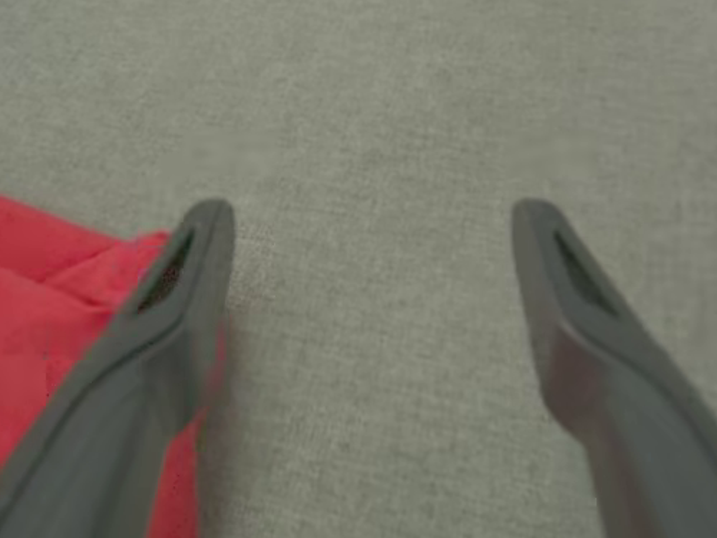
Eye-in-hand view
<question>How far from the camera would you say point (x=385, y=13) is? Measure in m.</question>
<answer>Roughly 0.305 metres.</answer>
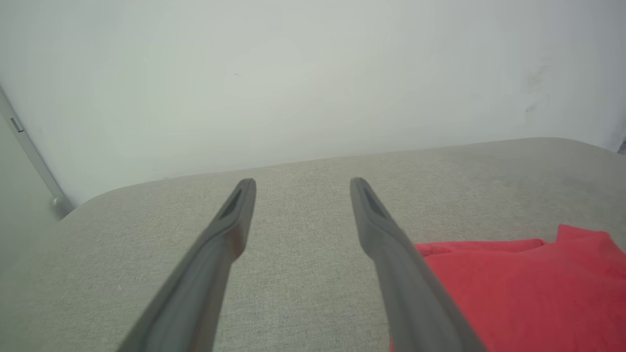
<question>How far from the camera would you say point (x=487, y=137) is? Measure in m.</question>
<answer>Roughly 0.729 metres.</answer>
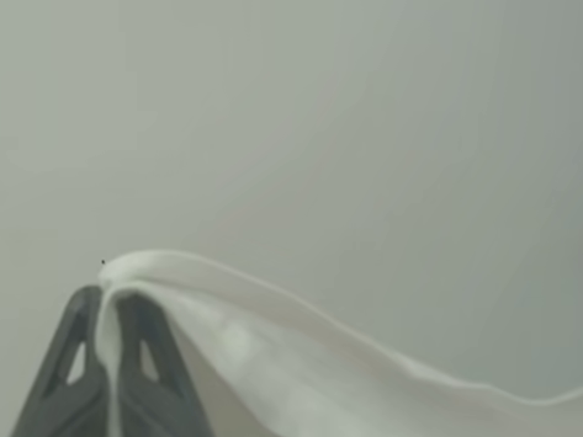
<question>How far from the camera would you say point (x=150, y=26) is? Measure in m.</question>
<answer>Roughly 0.398 metres.</answer>
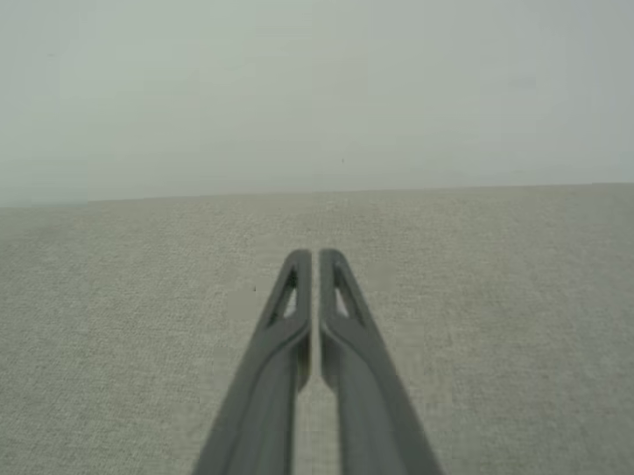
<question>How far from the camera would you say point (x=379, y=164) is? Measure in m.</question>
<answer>Roughly 0.625 metres.</answer>
